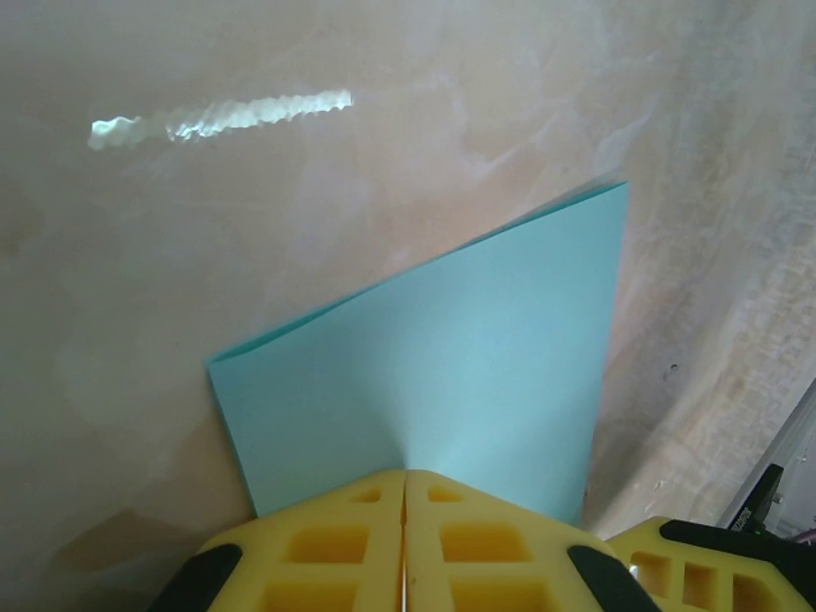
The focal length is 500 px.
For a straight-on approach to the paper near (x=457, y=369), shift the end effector 0.4 in right and 0.8 in up.
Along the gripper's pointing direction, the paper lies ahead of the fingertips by 0.4 in.
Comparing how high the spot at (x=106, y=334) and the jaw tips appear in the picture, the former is higher.
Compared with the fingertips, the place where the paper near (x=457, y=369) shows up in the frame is higher.
